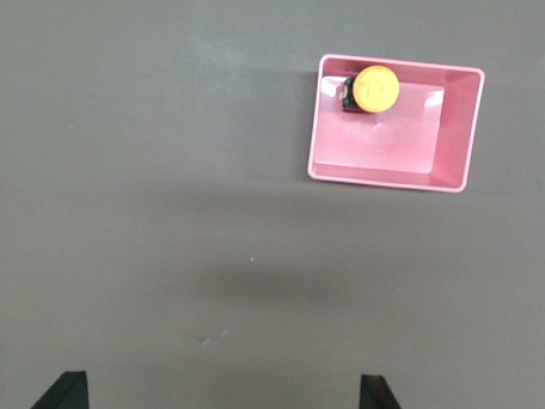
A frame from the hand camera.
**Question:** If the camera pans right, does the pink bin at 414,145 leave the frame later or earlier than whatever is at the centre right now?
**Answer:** later

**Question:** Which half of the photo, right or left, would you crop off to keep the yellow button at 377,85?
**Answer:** left

